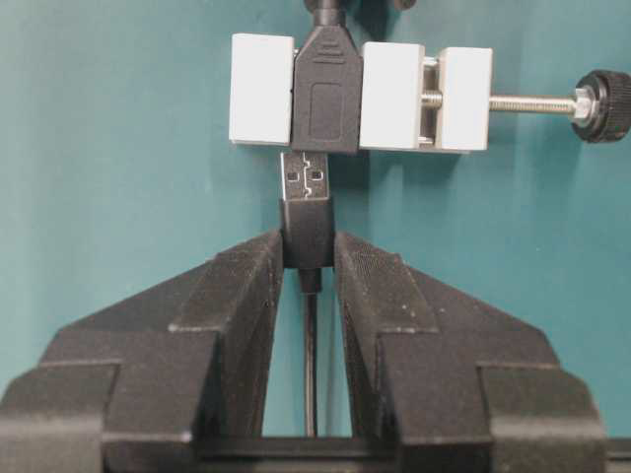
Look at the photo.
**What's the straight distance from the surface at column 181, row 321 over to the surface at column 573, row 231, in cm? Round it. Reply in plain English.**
About 13 centimeters apart.

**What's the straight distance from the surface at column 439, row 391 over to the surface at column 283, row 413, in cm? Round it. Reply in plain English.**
About 11 centimeters apart.

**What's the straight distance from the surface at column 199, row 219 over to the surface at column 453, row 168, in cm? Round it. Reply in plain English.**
About 7 centimeters apart.

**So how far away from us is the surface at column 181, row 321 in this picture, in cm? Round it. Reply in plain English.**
Roughly 9 centimeters from the viewpoint.

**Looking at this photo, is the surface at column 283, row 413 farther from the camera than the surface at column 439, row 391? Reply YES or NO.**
YES

